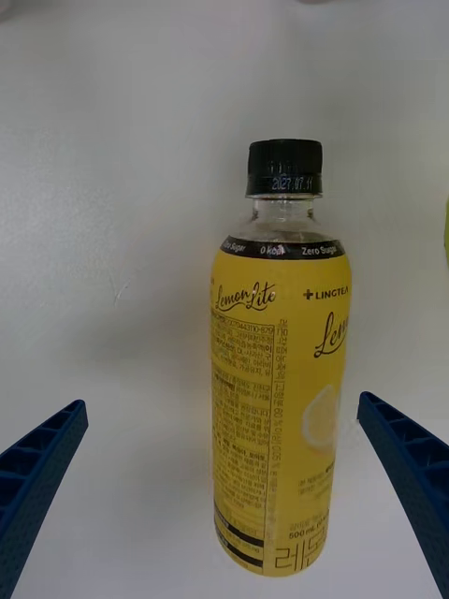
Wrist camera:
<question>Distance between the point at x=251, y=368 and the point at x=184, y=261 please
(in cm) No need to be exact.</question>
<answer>Approximately 7 cm.</answer>
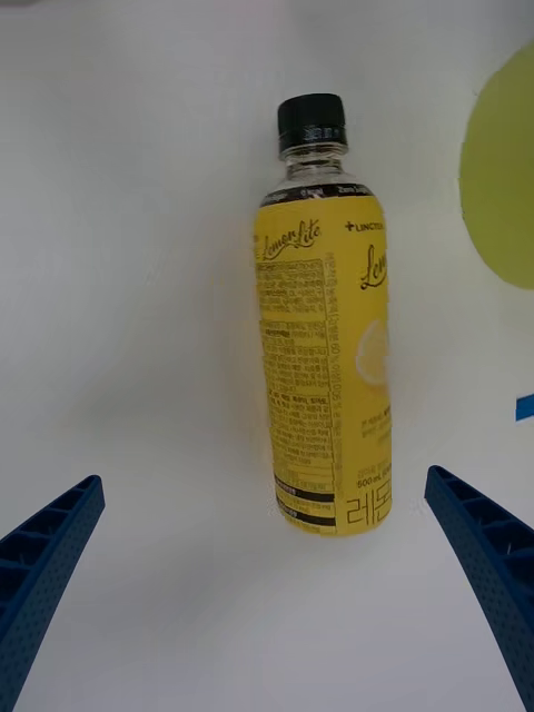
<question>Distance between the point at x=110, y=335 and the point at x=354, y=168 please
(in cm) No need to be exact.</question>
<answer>Approximately 16 cm.</answer>
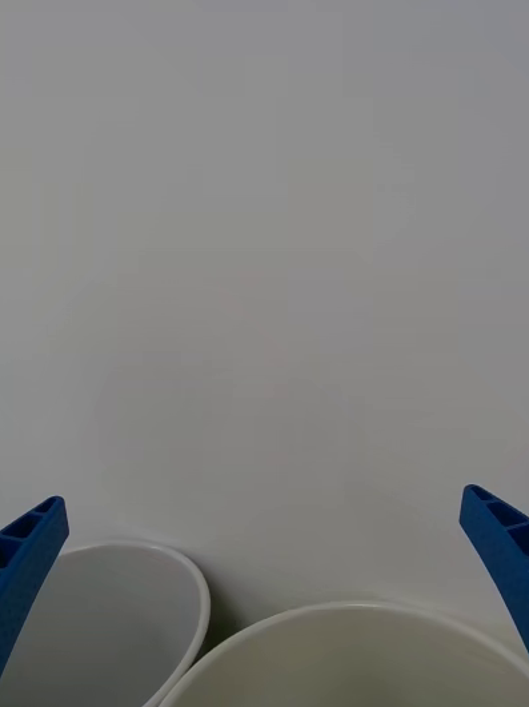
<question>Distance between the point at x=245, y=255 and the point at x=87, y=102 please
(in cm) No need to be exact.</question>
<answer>Approximately 15 cm.</answer>
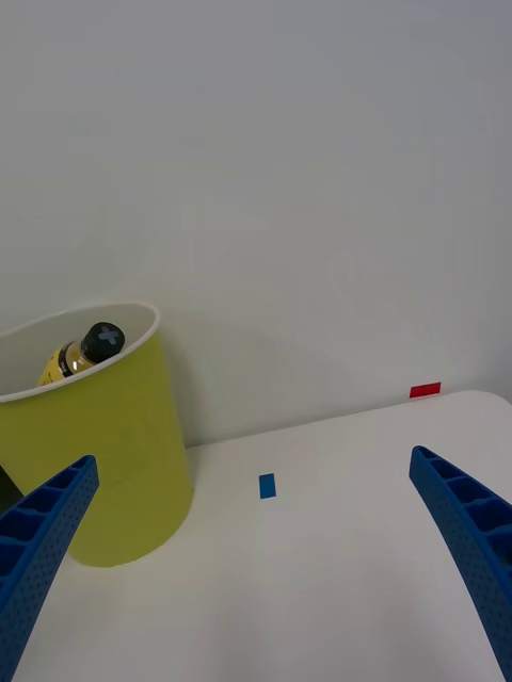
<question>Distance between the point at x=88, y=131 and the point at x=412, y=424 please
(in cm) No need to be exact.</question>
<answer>Approximately 51 cm.</answer>
